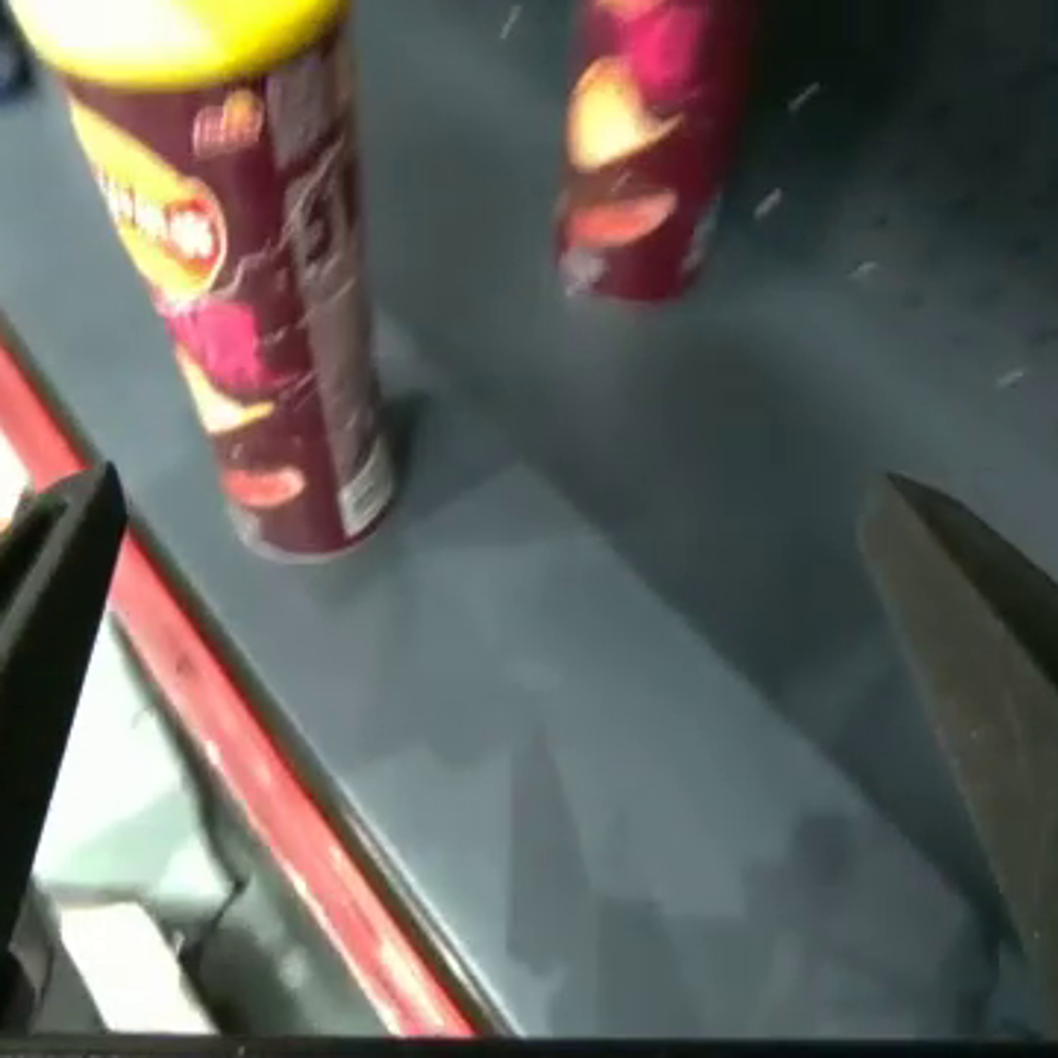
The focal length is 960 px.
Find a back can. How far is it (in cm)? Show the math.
Pixel: (653, 133)
Edge pixels: (566, 136), (729, 155)
Size in the image = √((729 − 566)² + (155 − 136)²) = 164 px
True size ≈ 6.4 cm
Depth = focal length × true size ÷ size in the image = 960 × 6.4 ÷ 164 = 37.5 cm
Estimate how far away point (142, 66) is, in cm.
18.0
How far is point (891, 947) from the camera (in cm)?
29.3
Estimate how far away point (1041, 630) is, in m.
0.092
